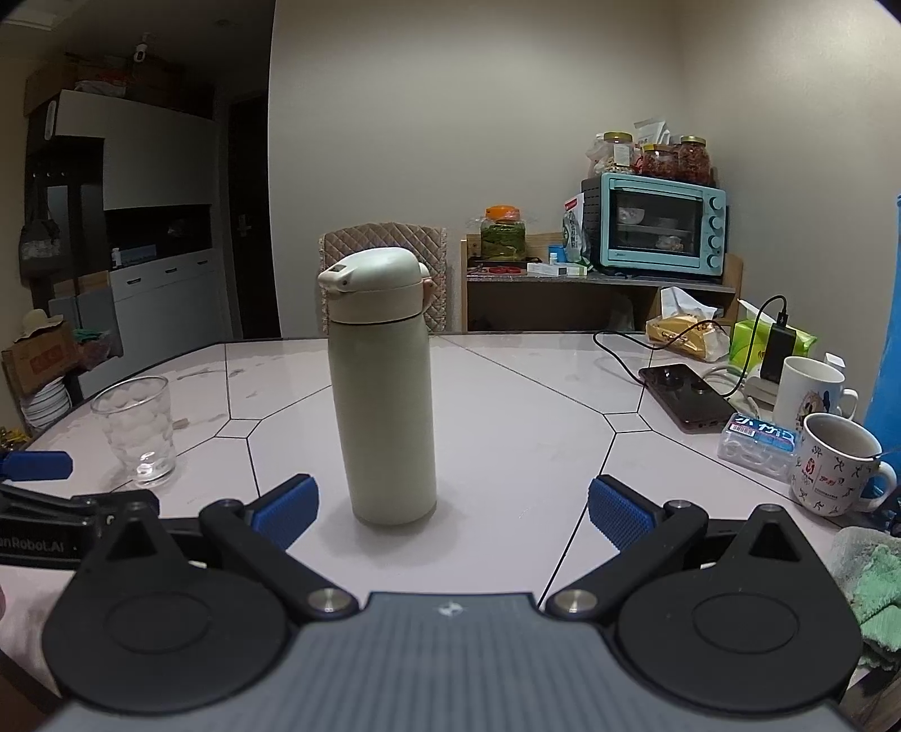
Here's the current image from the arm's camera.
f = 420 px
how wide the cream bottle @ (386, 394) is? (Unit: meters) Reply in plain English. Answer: A gripper closing on the cream bottle @ (386, 394) needs an opening of about 0.065 meters.
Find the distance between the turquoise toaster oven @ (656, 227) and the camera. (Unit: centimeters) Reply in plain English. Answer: The turquoise toaster oven @ (656, 227) appears at a camera distance of 114.5 centimeters.
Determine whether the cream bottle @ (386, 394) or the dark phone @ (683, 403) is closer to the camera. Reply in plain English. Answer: Of the cream bottle @ (386, 394) and the dark phone @ (683, 403), the shallower in depth is the cream bottle.
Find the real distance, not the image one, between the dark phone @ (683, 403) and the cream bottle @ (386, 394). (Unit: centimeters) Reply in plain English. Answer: The estimated distance from the cream bottle @ (386, 394) to the dark phone @ (683, 403) is 35.6 centimeters.
